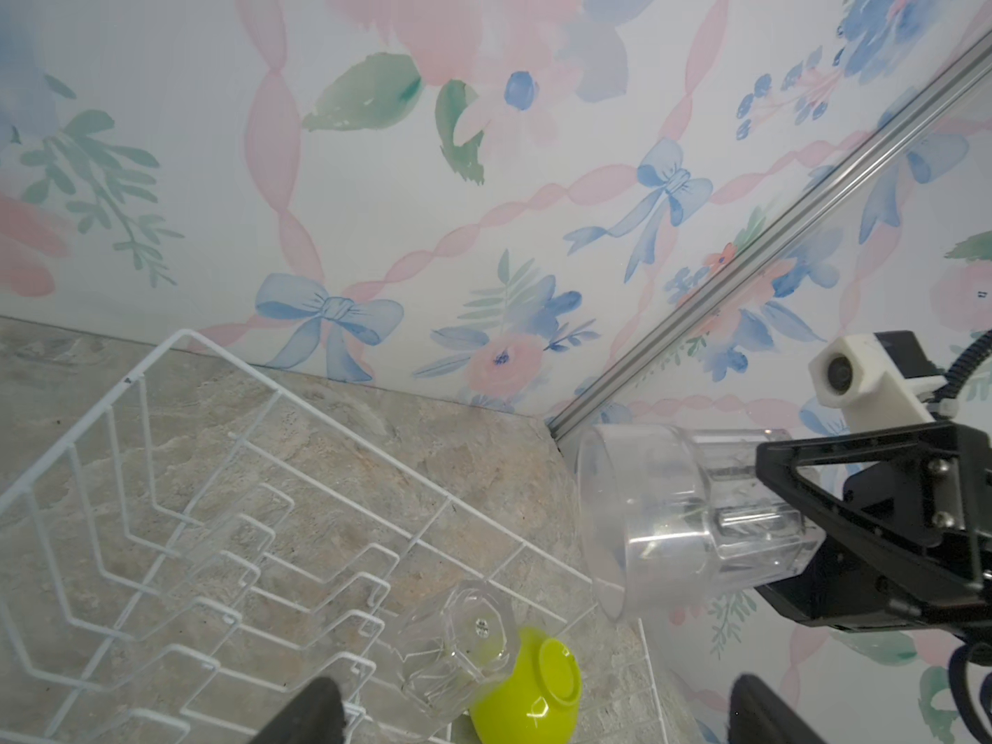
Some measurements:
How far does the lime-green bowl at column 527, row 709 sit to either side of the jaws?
left by 0.4 cm

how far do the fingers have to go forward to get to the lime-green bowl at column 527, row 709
roughly 18.0 cm

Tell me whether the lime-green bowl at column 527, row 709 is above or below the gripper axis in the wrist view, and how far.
down by 26.3 cm

